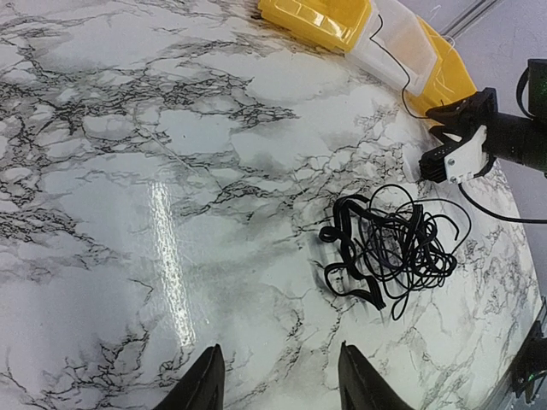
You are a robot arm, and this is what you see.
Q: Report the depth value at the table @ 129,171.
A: Roughly 17.3 centimetres.
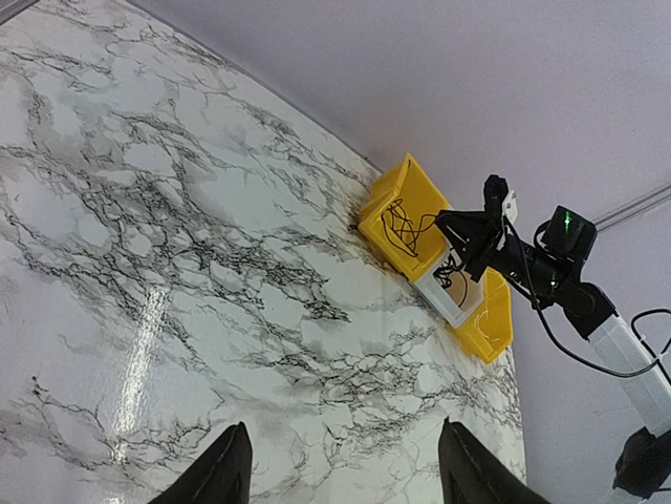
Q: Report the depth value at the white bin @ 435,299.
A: Roughly 52.9 centimetres.
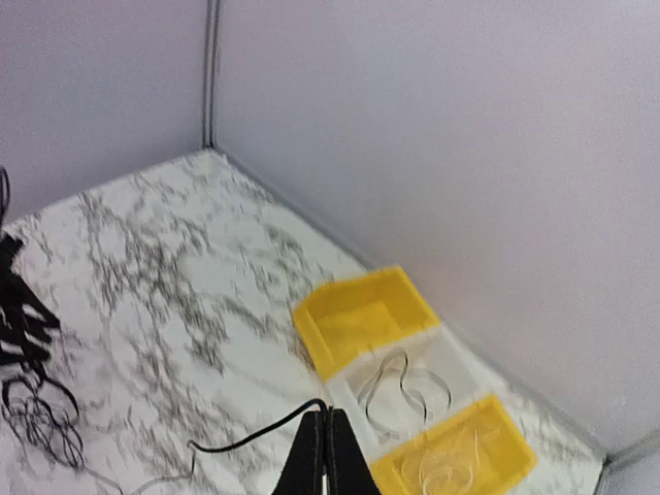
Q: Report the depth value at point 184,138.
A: Roughly 85.3 centimetres.
